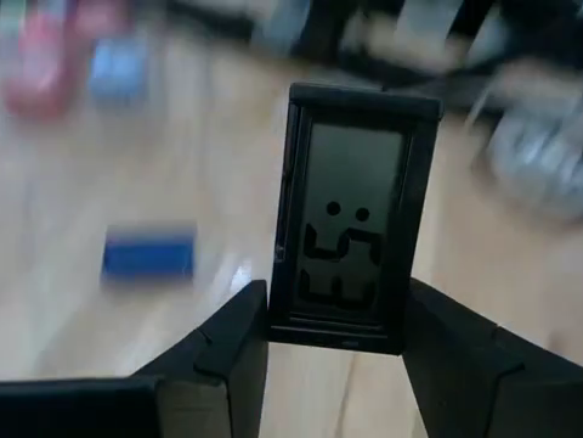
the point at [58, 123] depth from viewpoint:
365 mm
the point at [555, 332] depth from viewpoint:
298 mm
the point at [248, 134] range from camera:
388 mm
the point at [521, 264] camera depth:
333 mm
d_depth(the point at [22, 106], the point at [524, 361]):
297 mm
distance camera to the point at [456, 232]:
345 mm
